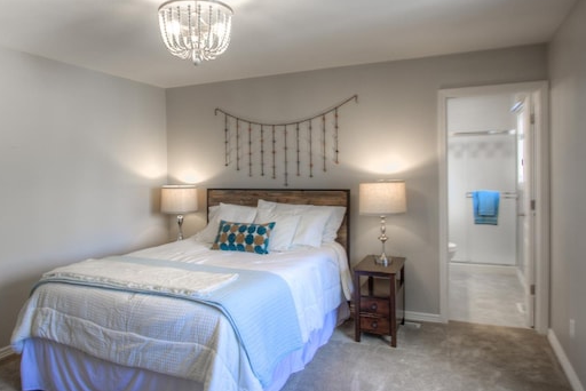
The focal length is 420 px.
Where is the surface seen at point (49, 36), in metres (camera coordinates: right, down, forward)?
(-1.74, -1.14, 2.89)

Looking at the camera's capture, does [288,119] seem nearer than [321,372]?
No

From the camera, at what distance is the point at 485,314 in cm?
399

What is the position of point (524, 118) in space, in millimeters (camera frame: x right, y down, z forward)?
(2070, -694, 3796)

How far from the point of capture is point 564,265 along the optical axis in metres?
2.88

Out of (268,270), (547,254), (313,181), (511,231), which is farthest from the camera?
(511,231)

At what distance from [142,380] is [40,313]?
81cm

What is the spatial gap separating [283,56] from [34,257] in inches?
105

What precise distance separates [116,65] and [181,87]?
3.42 feet

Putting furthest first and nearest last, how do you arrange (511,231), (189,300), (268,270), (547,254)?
(511,231), (547,254), (268,270), (189,300)

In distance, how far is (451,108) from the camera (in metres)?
5.72

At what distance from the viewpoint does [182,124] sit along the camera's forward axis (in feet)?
15.5

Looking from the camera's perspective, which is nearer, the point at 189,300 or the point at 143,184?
the point at 189,300

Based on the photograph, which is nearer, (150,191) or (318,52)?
(318,52)

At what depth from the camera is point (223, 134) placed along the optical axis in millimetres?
4541

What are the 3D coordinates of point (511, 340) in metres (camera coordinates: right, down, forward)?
(1.72, 1.14, 3.39)

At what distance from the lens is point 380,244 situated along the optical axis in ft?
12.8

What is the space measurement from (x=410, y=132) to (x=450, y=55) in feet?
2.41

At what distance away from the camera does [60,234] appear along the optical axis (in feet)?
11.6

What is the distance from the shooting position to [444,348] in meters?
3.24

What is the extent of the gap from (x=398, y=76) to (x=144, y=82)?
266 cm

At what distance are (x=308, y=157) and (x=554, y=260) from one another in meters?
2.24

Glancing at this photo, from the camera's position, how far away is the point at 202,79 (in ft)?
14.5
